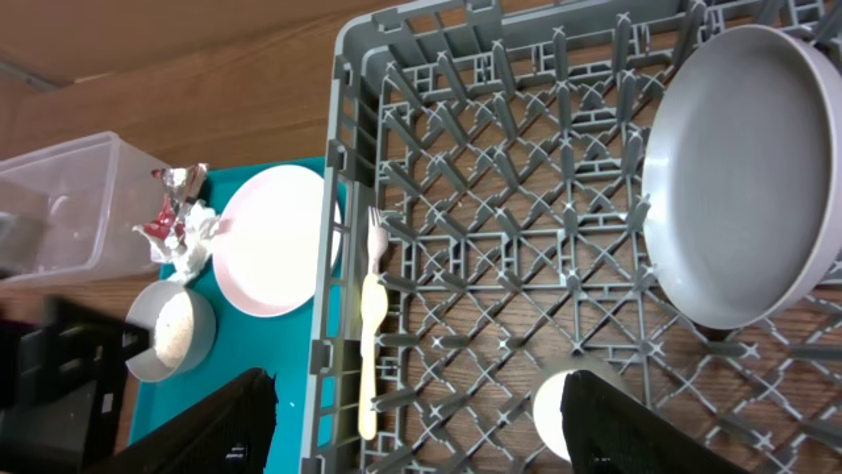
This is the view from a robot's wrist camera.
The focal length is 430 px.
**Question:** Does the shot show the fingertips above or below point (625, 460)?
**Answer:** In the shot, the fingertips are above point (625, 460).

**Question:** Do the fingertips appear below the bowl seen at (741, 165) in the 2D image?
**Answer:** Yes.

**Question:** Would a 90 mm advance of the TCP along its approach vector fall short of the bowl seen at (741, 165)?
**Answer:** yes

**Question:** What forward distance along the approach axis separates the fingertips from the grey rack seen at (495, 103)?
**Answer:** The grey rack is 350 mm ahead.

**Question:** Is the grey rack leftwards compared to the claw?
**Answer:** no

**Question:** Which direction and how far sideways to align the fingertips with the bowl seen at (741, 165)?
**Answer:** I'd say 202 mm to the right.

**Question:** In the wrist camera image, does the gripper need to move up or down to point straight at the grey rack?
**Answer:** It's up.

